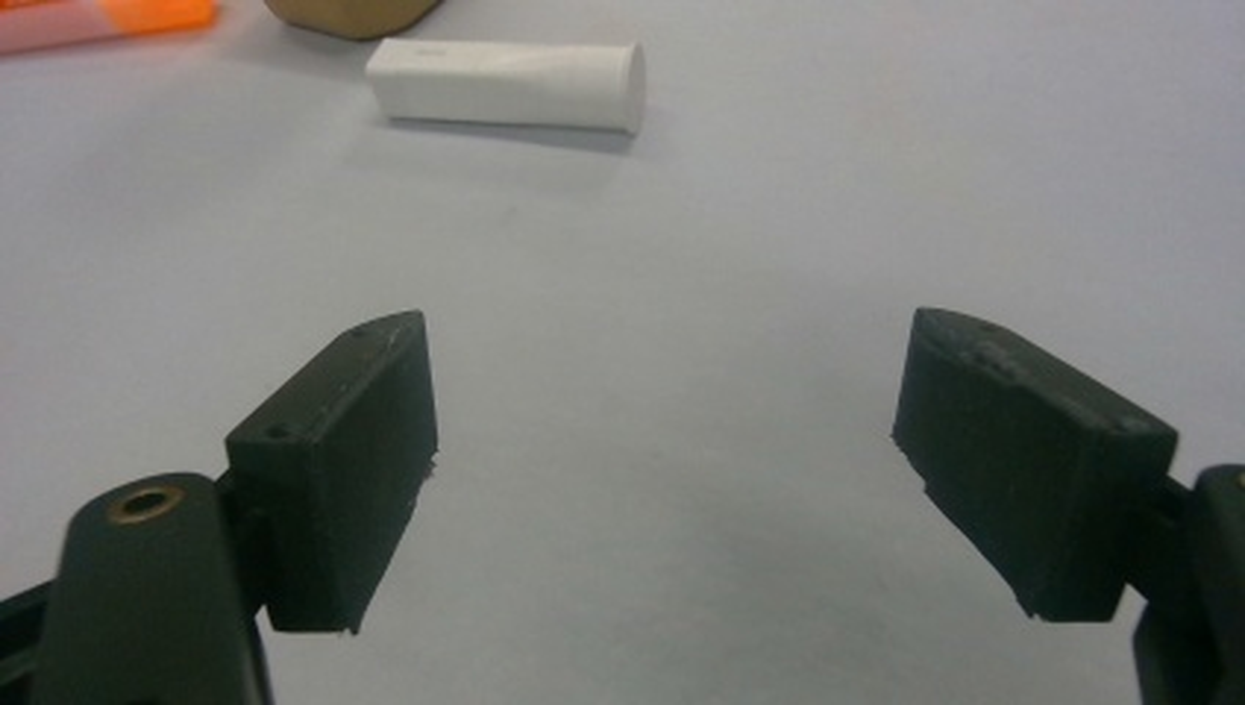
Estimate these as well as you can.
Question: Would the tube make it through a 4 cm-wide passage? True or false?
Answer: true

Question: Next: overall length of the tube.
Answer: I make the tube about 8.9 cm.

